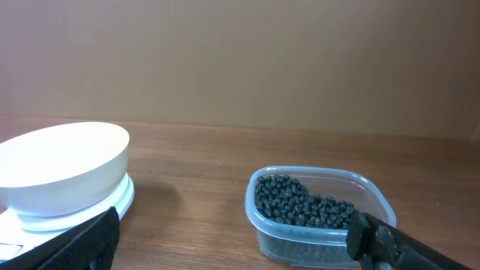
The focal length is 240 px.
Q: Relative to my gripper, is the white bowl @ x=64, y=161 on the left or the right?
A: left
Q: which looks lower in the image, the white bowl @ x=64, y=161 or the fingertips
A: the fingertips
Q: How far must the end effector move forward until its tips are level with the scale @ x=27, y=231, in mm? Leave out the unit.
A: 139
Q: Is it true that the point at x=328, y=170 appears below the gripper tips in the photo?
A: no
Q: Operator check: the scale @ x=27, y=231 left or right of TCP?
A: left
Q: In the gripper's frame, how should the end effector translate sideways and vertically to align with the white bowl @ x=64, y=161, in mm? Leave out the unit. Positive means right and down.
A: [-271, 122]
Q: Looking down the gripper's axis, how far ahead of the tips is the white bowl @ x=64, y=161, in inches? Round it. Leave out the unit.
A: 10
